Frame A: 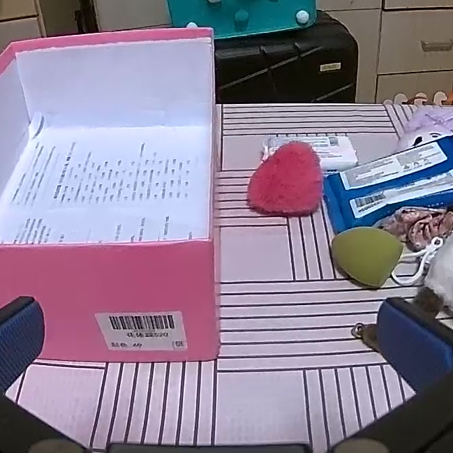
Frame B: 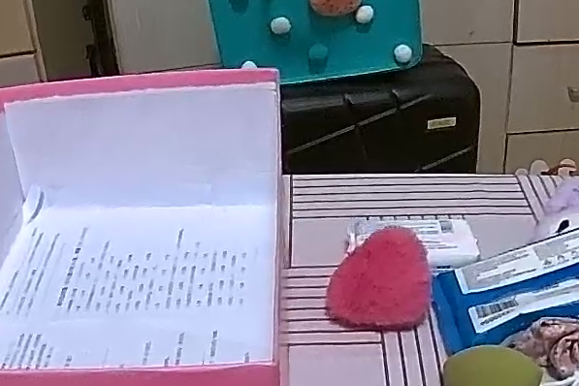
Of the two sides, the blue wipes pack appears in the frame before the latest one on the right.
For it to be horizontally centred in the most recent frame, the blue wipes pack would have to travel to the left.
